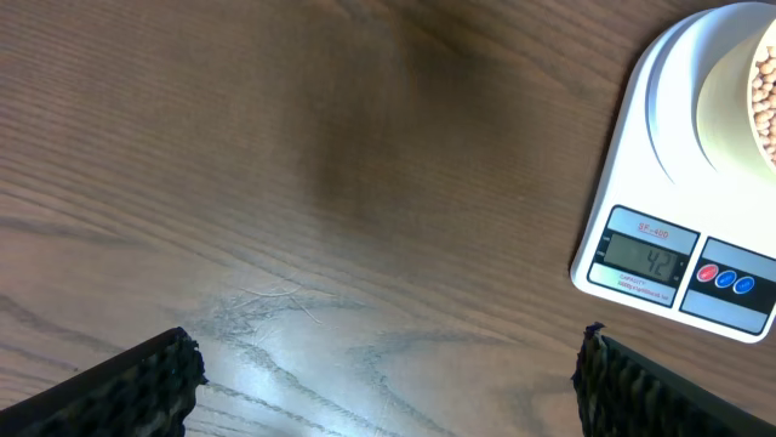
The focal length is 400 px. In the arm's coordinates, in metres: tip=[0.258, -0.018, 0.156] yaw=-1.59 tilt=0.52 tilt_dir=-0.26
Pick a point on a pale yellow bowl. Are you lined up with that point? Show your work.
Pale yellow bowl: at (736, 153)
Spot straight below the gripper: (356, 281)
Gap right in the picture ≈ 0.219 m
Gap up in the picture ≈ 0.080 m
Picture right, in the arm's axes = (cos(yaw), sin(yaw)) = (cos(-1.59), sin(-1.59)) = (-0.019, -1.000)
Picture up, in the arm's axes = (-sin(yaw), cos(yaw)) = (1.000, -0.019)
Move = gap right * picture right + gap up * picture up = 0.219 * (-0.019, -1.000) + 0.080 * (1.000, -0.019) = (0.076, -0.221) m
Target = tip + move = (0.258, -0.018) + (0.076, -0.221) = (0.334, -0.239) m
Length of the move = sqrt(0.076^2 + (-0.221)^2) = 0.234 m
Lined up (within 0.02 m)? 0.234 >= 0.02, so no
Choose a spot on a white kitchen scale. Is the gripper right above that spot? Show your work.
White kitchen scale: at (677, 253)
Spot straight below the gripper: (356, 281)
Gap right in the picture ≈ 0.217 m
Gap up in the picture ≈ 0.020 m
Picture right, in the arm's axes = (cos(yaw), sin(yaw)) = (cos(-1.59), sin(-1.59)) = (-0.019, -1.000)
Picture up, in the arm's axes = (-sin(yaw), cos(yaw)) = (1.000, -0.019)
Move = gap right * picture right + gap up * picture up = 0.217 * (-0.019, -1.000) + 0.020 * (1.000, -0.019) = (0.016, -0.217) m
Target = tip + move = (0.258, -0.018) + (0.016, -0.217) = (0.274, -0.235) m
Length of the move = sqrt(0.016^2 + (-0.217)^2) = 0.218 m
Lined up (within 0.02 m)? 0.218 >= 0.02, so no
